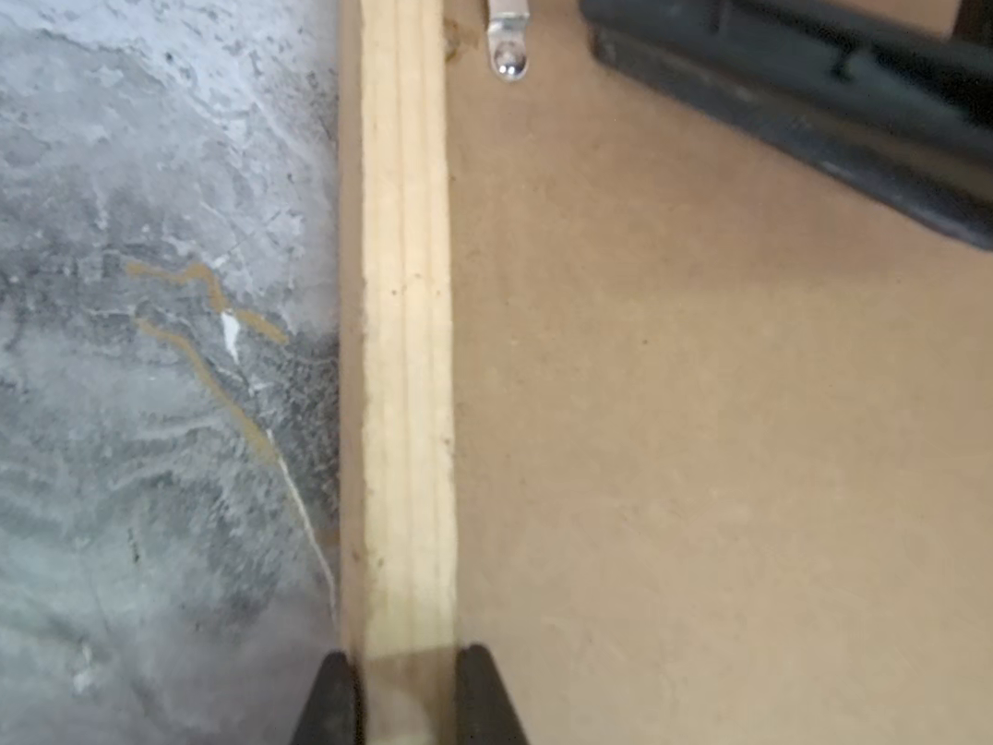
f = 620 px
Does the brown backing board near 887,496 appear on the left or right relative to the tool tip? Right.
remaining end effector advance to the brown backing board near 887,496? About 2.9 cm.
